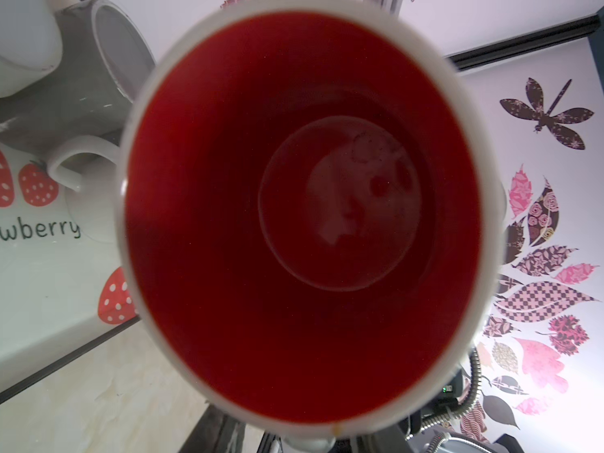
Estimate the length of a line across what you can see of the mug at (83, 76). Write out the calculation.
Physical size ≈ 13.3 cm
Edge pixels: (20, 150), (131, 22)
Size in pixels = √((131 - 20)² + (150 - 22)²) = 169 px
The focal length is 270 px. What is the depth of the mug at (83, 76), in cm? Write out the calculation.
Depth = focal length · physical size / size in pixels = 270 · 13.3 / 169 = 21.2 cm
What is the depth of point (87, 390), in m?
0.248
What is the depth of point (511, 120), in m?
0.681
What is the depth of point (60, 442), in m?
0.218
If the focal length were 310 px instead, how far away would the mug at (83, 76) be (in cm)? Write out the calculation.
Depth = focal length · physical size / size in pixels = 310 · 13.3 / 169 = 24.4 cm
